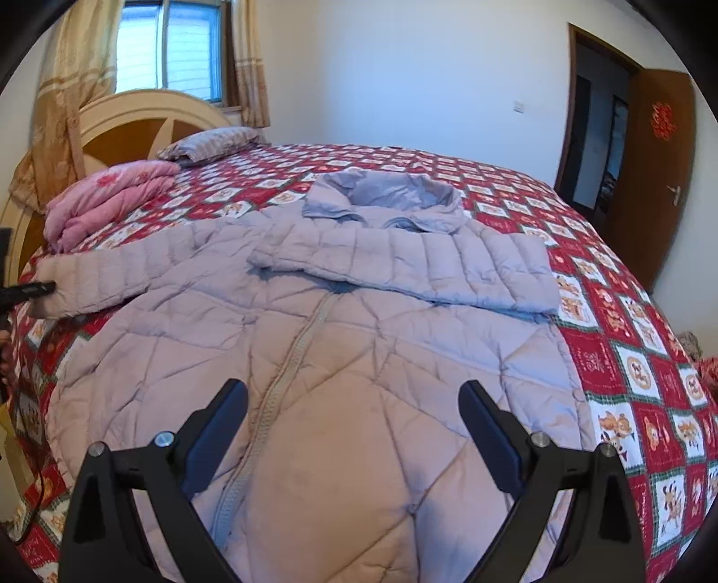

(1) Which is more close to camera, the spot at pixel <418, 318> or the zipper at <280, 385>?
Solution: the zipper at <280, 385>
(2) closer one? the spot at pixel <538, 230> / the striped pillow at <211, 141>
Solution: The spot at pixel <538, 230> is the nearer one.
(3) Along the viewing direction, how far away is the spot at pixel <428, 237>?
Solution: 36.9 centimetres or so.
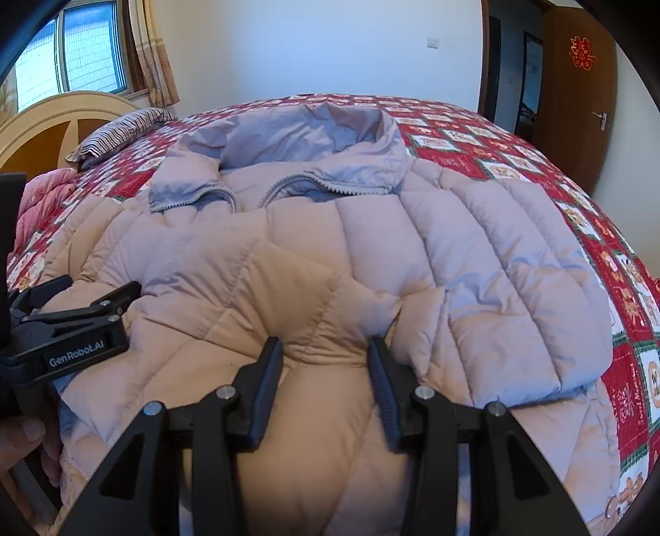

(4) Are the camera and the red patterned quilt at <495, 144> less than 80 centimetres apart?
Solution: Yep.
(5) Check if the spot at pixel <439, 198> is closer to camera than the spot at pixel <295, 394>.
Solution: Nope.
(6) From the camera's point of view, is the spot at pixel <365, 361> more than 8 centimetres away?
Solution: Yep.
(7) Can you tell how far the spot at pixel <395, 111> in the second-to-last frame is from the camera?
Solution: Roughly 174.6 centimetres from the viewpoint.
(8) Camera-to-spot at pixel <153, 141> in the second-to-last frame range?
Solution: 99.4 centimetres from the camera.
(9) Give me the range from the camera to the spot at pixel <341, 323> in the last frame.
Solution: Maybe 11.1 centimetres.
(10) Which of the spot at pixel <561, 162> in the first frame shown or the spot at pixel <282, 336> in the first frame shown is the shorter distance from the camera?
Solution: The spot at pixel <282, 336> in the first frame shown is closest.
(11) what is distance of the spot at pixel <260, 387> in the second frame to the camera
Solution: That's 7.8 centimetres.
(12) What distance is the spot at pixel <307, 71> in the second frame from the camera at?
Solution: I'd estimate 142.3 centimetres.
